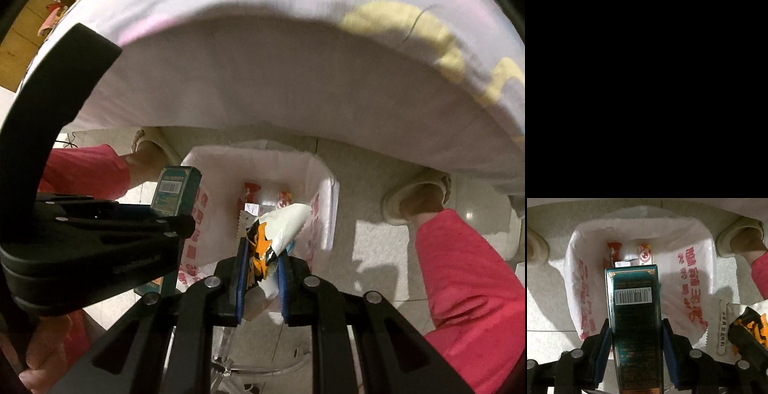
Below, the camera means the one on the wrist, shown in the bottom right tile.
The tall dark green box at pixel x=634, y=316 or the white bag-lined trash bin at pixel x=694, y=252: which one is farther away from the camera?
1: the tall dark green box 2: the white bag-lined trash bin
2
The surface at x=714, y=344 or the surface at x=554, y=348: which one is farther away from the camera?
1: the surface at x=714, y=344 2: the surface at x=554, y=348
2
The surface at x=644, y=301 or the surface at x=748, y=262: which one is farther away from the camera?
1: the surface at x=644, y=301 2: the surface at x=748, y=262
2
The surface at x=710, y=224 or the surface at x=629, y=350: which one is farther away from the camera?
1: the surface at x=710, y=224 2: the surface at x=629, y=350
1
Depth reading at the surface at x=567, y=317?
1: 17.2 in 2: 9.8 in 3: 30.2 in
1
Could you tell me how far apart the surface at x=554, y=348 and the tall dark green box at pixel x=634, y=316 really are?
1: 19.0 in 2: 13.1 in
1
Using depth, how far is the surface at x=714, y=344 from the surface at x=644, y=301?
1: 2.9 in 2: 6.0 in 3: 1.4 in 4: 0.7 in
1
